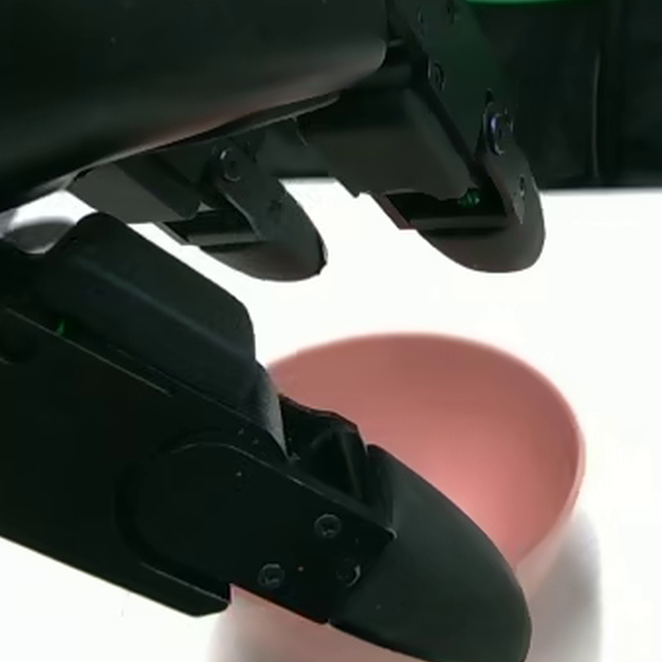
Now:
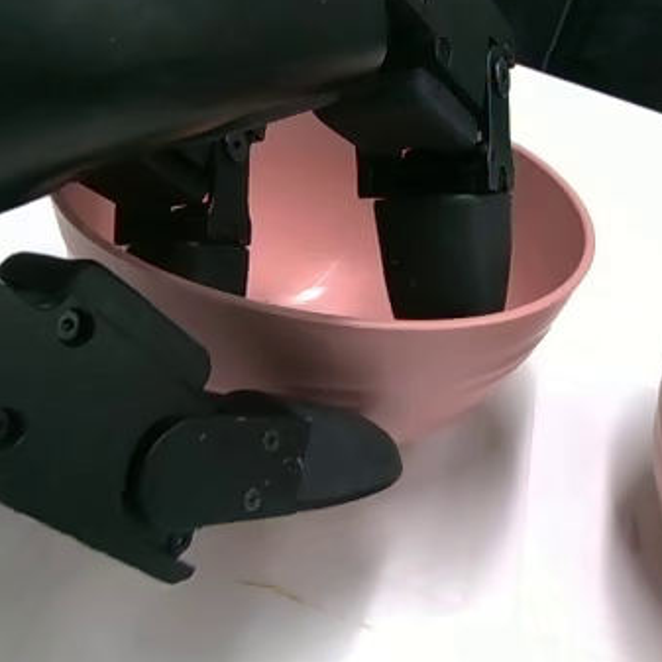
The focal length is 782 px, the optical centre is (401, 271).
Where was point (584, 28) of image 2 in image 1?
[616, 114]
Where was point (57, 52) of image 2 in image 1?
on the gripper
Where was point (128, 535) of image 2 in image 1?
on the gripper
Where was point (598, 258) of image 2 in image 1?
out of view
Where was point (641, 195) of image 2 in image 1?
out of view
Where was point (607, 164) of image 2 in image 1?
out of view
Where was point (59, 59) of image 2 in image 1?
on the gripper
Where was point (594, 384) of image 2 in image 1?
out of view
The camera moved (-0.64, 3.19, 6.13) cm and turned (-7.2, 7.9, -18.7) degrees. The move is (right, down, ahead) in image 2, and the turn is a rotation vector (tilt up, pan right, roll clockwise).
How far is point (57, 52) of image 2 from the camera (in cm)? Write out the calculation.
Same point in image 1: it moves with the camera, so can't triangulate
Depth ≈ 6.1 cm
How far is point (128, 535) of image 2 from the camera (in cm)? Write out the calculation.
Same point in image 1: it moves with the camera, so can't triangulate
Depth ≈ 9.0 cm
